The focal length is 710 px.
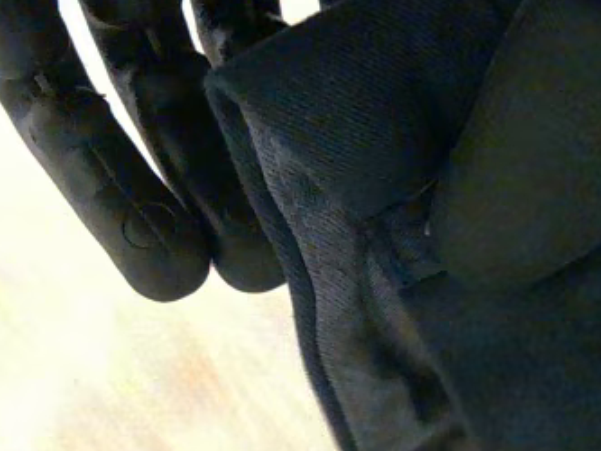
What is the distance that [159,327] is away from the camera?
611 millimetres

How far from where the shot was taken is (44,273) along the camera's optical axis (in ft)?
2.045

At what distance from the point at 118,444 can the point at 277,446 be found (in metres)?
0.135

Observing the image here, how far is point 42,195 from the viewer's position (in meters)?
0.634

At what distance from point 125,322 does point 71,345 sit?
0.051 metres

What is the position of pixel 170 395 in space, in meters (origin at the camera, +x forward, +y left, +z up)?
(0.602, 0.111, -0.147)

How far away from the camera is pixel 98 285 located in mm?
618

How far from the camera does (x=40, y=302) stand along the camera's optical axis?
0.619 m

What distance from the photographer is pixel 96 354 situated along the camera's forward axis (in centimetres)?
60.9

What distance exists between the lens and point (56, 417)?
602mm

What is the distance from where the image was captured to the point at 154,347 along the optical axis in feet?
1.997

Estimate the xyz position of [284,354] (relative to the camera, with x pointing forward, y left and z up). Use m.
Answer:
(0.608, 0.014, -0.112)

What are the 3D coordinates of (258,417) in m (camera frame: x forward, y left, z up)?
(0.598, 0.036, -0.165)

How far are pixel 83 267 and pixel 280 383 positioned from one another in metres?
0.197

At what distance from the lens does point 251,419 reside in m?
0.598
